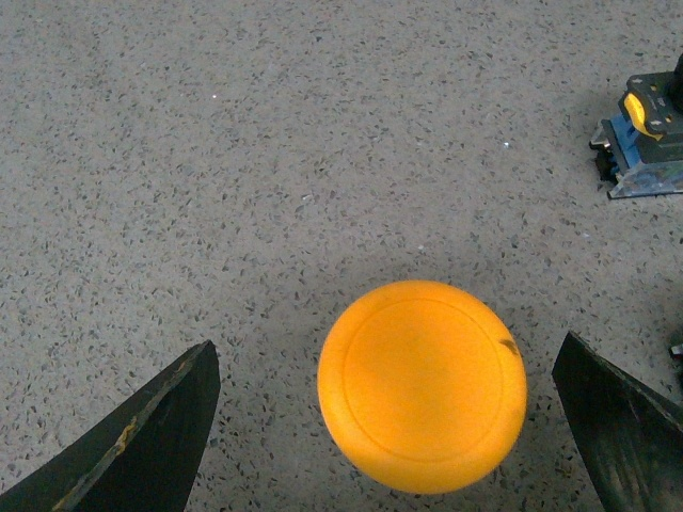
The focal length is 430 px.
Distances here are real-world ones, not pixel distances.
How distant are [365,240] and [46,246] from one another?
13.7 cm

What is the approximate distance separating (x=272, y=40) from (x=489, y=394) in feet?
0.70

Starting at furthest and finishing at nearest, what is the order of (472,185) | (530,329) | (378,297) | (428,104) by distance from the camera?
(428,104), (472,185), (530,329), (378,297)

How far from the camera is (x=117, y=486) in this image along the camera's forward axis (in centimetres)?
6.3

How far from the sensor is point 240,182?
7.37 inches

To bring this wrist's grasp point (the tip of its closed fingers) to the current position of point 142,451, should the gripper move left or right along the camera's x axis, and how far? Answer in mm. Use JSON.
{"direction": "left", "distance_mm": 43}

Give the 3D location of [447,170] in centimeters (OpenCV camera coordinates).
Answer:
(4.5, -3.9, 18.1)

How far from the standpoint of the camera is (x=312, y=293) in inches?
6.41

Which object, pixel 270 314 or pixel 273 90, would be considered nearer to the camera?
pixel 270 314

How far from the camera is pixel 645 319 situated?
14.9 cm

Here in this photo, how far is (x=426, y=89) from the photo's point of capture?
0.660ft

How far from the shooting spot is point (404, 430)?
0.07 meters

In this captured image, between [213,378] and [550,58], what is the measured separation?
20.8cm

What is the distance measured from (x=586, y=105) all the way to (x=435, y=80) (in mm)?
68

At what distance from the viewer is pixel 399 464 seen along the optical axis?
0.241 feet

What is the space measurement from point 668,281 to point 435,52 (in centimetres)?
14.4

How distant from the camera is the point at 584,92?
0.19 meters

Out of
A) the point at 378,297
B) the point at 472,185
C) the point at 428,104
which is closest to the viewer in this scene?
the point at 378,297

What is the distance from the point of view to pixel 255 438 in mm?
143

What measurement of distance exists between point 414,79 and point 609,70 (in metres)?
0.09

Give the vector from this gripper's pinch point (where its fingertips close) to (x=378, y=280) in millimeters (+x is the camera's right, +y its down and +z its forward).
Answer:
(4, -12, 61)

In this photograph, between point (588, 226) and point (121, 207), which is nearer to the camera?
point (588, 226)

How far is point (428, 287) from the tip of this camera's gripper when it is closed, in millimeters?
22

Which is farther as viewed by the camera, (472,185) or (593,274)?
(472,185)

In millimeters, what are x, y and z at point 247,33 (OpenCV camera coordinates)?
(-51, -123, 228)

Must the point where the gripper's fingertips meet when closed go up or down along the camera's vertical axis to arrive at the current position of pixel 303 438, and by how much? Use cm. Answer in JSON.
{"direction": "down", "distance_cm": 4.1}

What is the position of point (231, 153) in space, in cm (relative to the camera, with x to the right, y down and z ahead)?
(-5.0, -5.0, 19.4)
